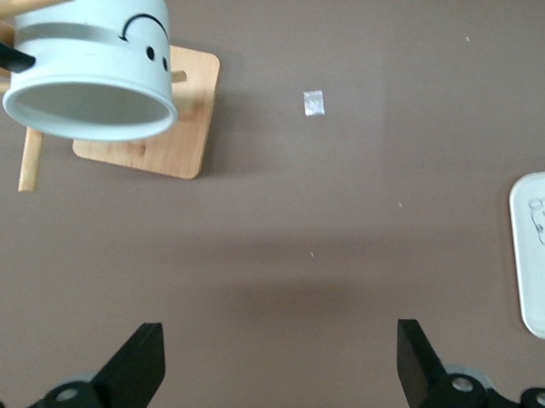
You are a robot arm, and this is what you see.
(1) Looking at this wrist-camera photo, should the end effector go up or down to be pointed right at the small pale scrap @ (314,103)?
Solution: up
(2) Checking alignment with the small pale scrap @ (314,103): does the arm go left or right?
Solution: right
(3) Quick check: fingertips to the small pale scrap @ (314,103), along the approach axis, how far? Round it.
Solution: around 36 cm
